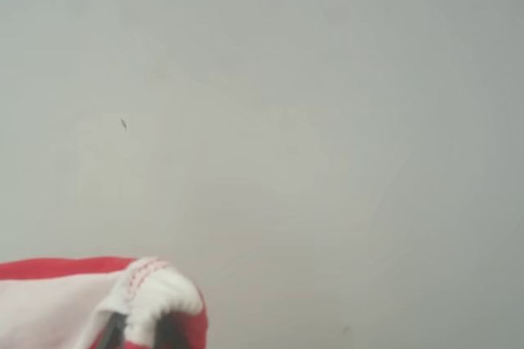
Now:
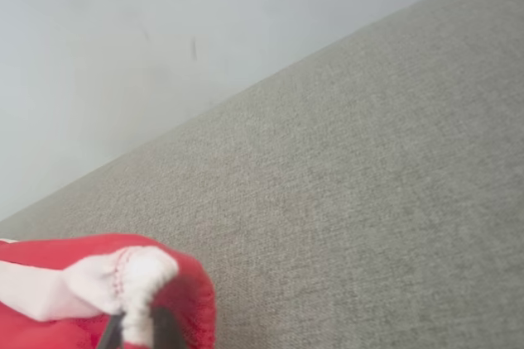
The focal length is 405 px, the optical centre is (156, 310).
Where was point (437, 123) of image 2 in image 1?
out of view
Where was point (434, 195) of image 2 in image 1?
out of view
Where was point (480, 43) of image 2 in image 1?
out of view
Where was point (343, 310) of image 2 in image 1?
out of view
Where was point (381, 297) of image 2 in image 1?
out of view
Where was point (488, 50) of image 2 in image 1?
out of view
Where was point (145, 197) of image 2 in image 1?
out of view
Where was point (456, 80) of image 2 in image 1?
out of view
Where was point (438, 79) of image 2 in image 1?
out of view
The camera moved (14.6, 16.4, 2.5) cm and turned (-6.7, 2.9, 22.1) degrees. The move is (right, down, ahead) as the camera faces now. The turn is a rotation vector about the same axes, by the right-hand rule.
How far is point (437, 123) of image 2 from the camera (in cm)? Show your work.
Same point in image 1: out of view, so can't triangulate
Depth by eye ≈ 14.2 cm
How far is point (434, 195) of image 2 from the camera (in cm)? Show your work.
Same point in image 1: out of view, so can't triangulate
Depth by eye ≈ 12.4 cm
